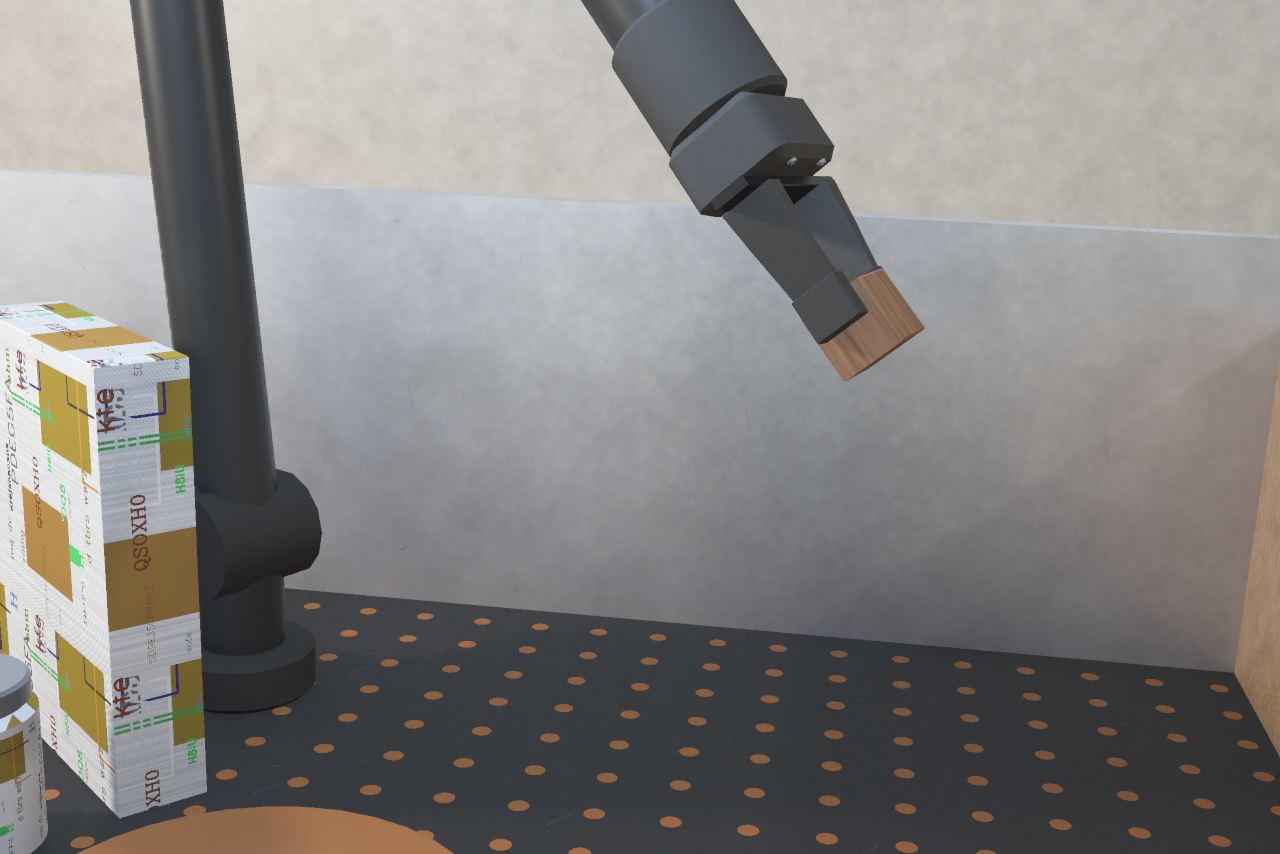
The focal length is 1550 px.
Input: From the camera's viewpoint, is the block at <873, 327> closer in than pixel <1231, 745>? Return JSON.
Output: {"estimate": true}
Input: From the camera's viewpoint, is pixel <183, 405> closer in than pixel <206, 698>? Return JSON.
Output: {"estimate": true}
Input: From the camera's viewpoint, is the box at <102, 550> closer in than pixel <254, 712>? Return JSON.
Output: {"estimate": true}
